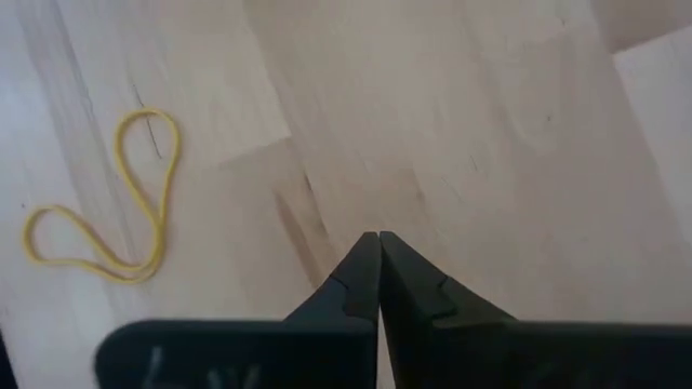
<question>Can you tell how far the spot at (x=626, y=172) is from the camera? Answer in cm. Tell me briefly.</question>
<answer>Roughly 14.4 centimeters from the viewpoint.</answer>
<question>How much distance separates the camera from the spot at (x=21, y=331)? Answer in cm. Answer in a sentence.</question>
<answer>The spot at (x=21, y=331) sits about 18.3 centimeters away.</answer>
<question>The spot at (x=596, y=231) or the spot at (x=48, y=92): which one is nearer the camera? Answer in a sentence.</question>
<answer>The spot at (x=596, y=231) is the nearer one.</answer>
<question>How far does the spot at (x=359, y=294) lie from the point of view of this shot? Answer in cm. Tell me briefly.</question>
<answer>6.6 centimeters, roughly.</answer>
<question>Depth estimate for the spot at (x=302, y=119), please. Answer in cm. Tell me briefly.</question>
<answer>Around 16.3 centimeters.</answer>
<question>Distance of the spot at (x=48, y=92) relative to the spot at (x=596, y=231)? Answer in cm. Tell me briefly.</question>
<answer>Approximately 27.1 centimeters.</answer>
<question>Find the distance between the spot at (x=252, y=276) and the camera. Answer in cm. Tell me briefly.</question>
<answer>Roughly 16.5 centimeters from the viewpoint.</answer>
